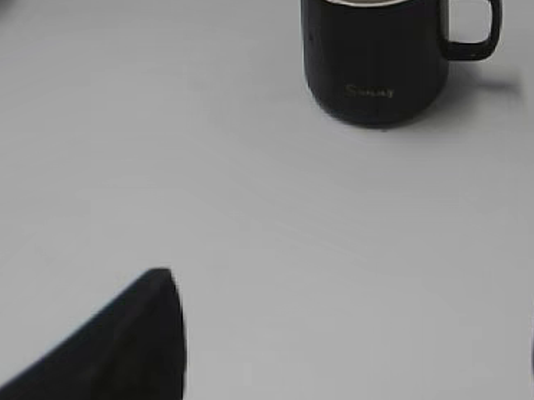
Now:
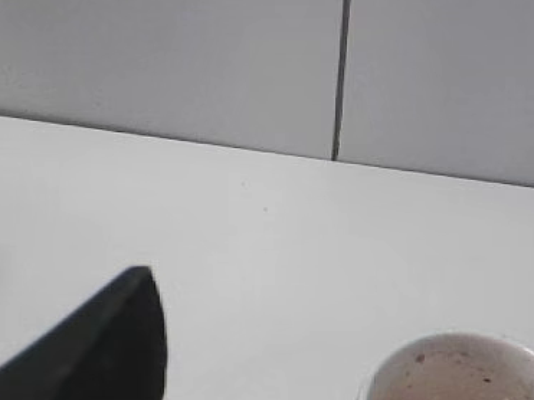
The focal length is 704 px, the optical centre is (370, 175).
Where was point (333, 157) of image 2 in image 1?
out of view
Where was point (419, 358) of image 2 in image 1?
out of view
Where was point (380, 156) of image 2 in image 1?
out of view
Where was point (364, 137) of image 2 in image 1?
out of view
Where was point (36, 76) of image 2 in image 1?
out of view
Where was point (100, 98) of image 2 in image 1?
out of view
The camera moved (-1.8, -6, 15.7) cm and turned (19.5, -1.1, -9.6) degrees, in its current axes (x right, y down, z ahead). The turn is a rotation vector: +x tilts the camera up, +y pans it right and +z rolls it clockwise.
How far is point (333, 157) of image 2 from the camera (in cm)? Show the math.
Same point in image 1: out of view, so can't triangulate
Depth by eye ≈ 52.8 cm
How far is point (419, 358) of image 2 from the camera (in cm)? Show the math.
Same point in image 1: out of view, so can't triangulate
Depth by eye ≈ 26.7 cm
